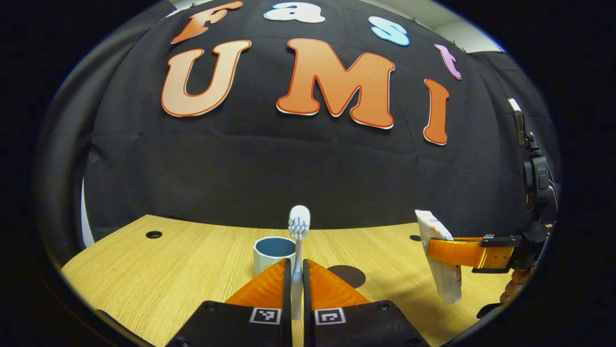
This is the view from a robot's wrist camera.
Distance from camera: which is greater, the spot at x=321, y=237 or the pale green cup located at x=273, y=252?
spot at x=321, y=237

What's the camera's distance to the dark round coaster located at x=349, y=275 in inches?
12.7

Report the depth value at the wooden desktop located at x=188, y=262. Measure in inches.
11.1

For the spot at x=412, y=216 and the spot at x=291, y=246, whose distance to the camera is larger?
spot at x=412, y=216

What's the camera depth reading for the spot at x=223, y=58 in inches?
16.1

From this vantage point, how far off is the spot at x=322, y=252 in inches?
17.2

